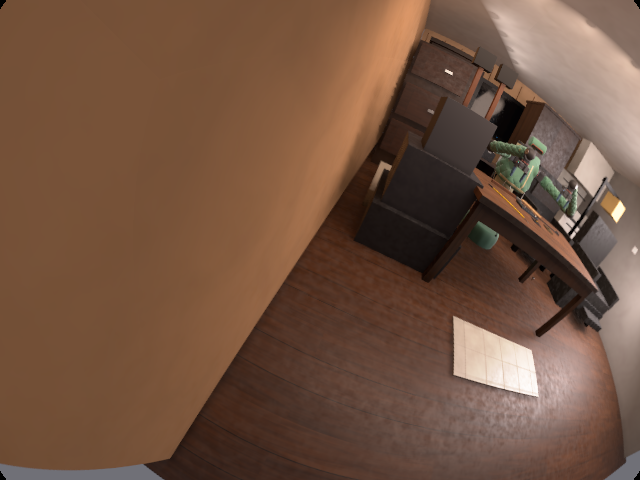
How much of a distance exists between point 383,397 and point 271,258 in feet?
2.702

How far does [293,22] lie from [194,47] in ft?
0.632

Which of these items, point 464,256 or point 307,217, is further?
point 464,256

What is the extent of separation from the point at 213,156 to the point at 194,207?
0.239 ft

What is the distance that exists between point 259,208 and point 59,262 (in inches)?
16.55

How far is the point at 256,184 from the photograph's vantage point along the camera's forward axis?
17.44 inches

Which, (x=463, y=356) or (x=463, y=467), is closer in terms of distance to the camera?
(x=463, y=467)

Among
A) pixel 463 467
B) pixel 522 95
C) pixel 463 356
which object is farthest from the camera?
pixel 522 95

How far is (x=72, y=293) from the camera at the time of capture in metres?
0.130

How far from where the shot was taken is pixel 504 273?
81.93 inches

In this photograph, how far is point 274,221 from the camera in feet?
2.164

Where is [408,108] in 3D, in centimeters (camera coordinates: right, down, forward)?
(109.9, -163.3, 250.5)

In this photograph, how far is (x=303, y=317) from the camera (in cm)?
114.5

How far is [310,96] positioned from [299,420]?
109.0 centimetres

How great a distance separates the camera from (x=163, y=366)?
0.341m

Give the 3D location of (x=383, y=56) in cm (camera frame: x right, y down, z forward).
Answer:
(33.4, -96.5, 96.0)

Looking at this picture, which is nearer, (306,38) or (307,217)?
(306,38)

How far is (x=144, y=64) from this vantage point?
116 mm

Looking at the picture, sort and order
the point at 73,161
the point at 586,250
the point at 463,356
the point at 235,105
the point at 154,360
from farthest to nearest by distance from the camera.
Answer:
the point at 586,250 → the point at 463,356 → the point at 154,360 → the point at 235,105 → the point at 73,161

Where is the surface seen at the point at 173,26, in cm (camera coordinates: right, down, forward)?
(-12.3, -17.9, 11.4)

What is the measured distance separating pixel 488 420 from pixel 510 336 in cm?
83.7

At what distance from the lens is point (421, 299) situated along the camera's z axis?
1.460 meters

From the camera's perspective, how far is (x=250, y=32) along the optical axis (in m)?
0.198
